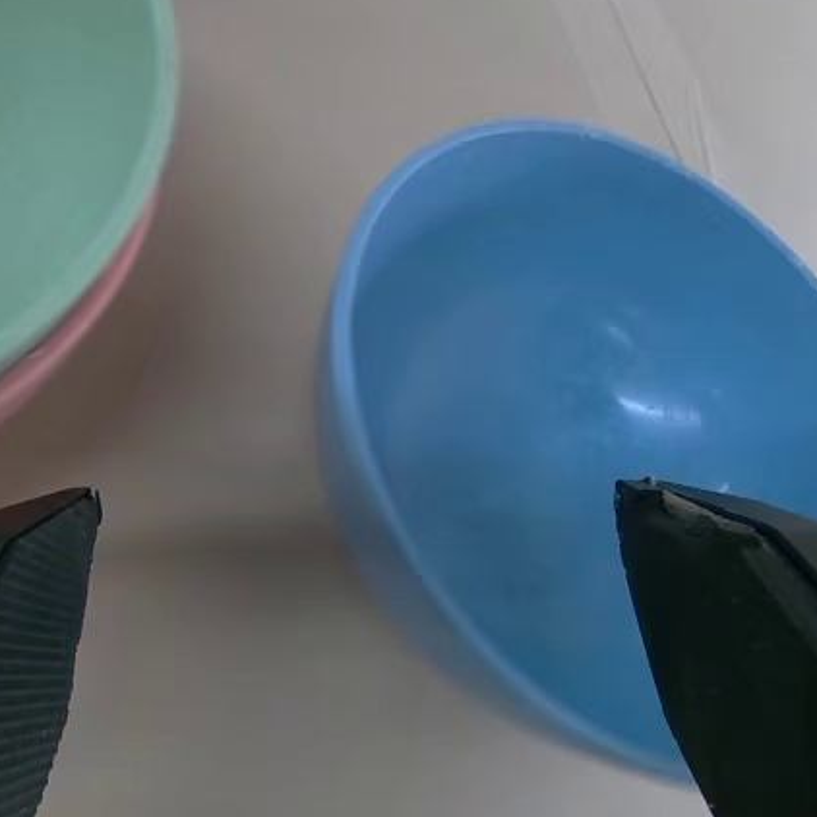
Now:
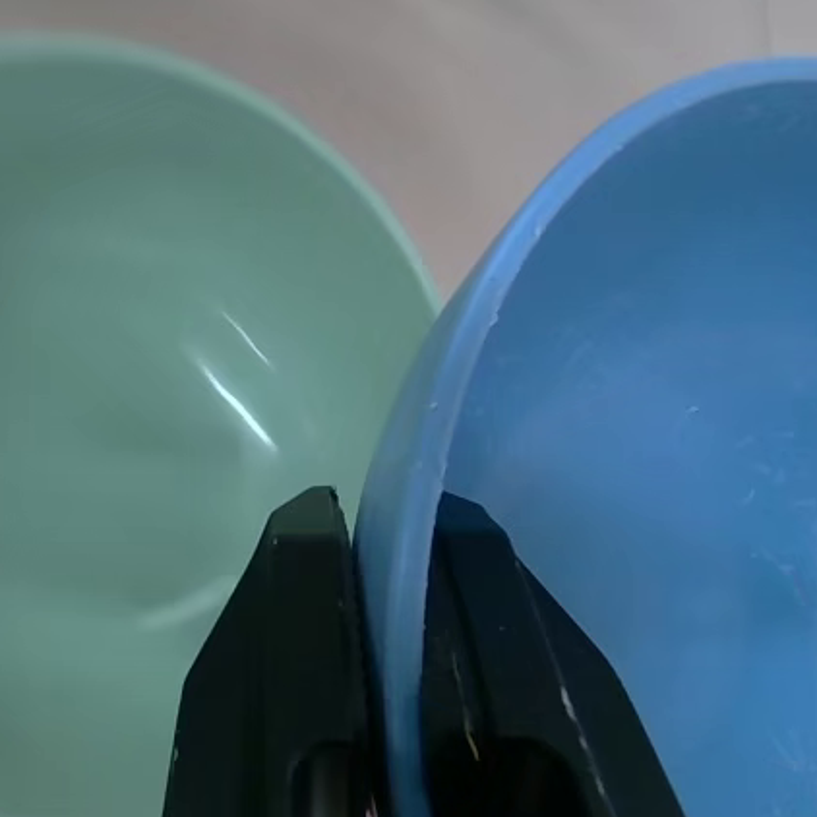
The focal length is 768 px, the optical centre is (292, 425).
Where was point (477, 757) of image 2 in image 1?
on the gripper
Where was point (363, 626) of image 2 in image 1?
on the gripper
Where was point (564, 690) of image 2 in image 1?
on the gripper
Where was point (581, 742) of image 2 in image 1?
on the gripper
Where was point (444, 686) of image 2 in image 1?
on the gripper
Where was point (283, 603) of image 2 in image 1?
on the gripper
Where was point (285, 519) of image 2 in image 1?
on the gripper
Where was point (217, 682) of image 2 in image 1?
on the gripper
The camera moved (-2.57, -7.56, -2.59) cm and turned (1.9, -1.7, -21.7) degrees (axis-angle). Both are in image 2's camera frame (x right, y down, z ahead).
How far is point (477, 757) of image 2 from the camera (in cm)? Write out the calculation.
In image 1: it moves with the camera, so can't triangulate
Depth by eye ~ 5.9 cm
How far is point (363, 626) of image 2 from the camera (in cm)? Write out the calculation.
In image 1: it moves with the camera, so can't triangulate
Depth by eye ~ 6.9 cm
